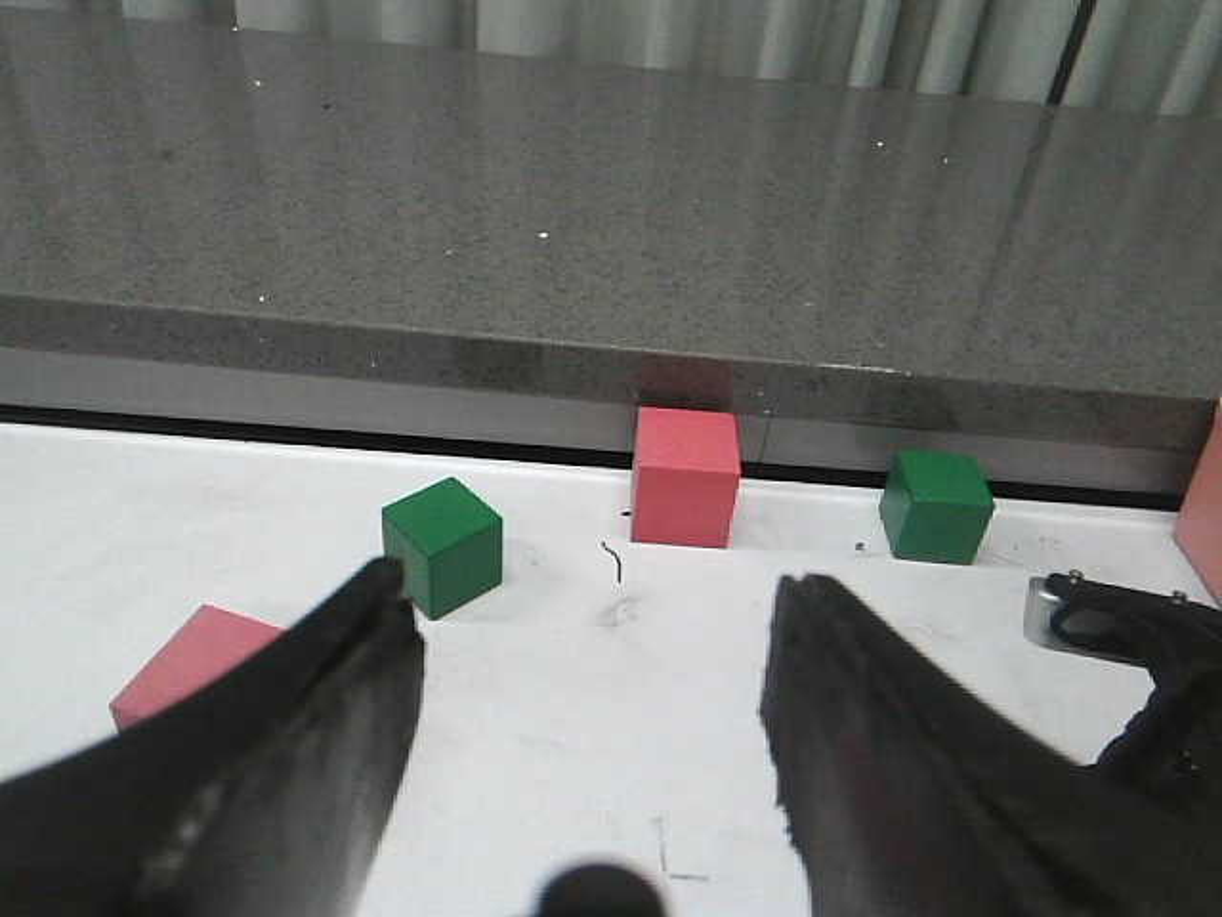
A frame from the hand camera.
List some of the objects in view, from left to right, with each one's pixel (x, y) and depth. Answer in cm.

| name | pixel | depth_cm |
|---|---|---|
| red block | [210, 642] | 40.8 |
| green block | [447, 539] | 48.7 |
| red block | [686, 480] | 53.6 |
| green block | [938, 507] | 54.8 |

